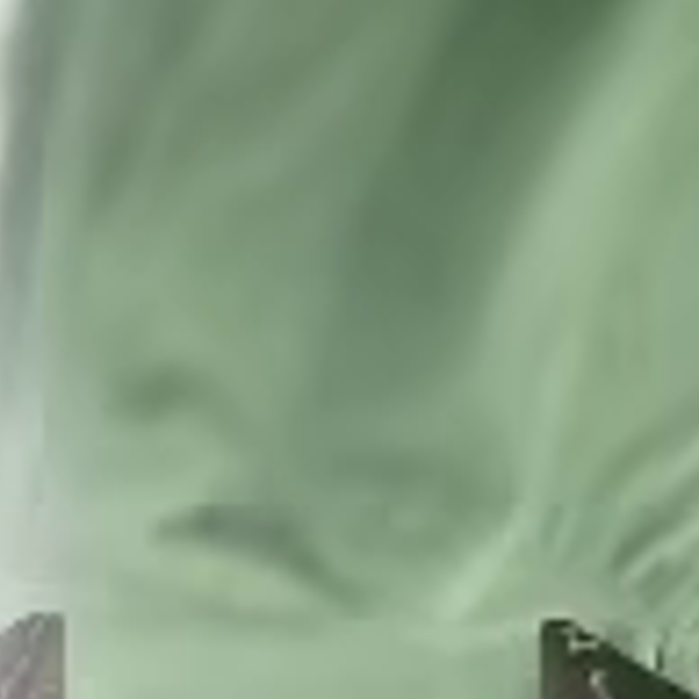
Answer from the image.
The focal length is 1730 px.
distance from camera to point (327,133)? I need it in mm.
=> Around 228 millimeters.
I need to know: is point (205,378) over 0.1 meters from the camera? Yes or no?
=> Yes.
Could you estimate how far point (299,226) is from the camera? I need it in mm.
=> Around 235 millimeters.
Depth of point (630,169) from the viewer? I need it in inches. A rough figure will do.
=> Around 11 inches.
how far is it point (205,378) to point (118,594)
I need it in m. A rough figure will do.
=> Around 0.04 meters.
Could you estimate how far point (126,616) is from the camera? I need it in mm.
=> Around 262 millimeters.
